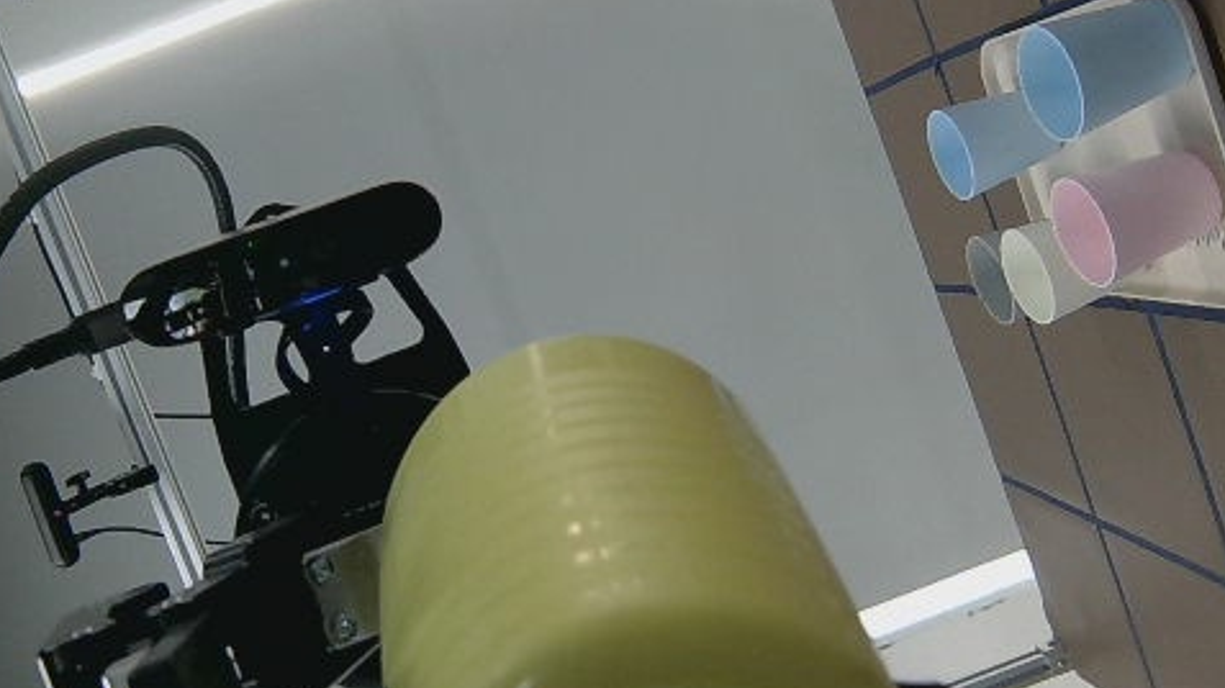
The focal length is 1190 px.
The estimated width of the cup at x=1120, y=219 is 2.6 in.
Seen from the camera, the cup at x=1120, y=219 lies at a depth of 30.0 in.
